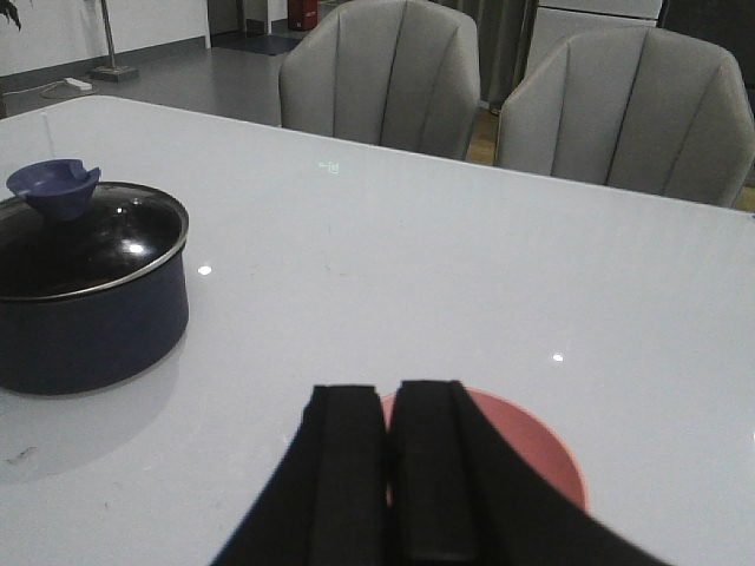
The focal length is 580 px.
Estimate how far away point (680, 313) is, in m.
0.570
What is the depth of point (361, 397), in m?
0.101
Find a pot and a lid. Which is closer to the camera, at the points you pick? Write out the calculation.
Pot: pixel (96, 305), depth ≈ 38.8 cm
Lid: pixel (132, 226), depth ≈ 45.7 cm
Depths: 38.8 < 45.7
Closer to the camera: pot
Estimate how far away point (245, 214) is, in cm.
70.5
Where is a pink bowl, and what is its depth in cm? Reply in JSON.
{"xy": [527, 435], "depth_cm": 35.5}
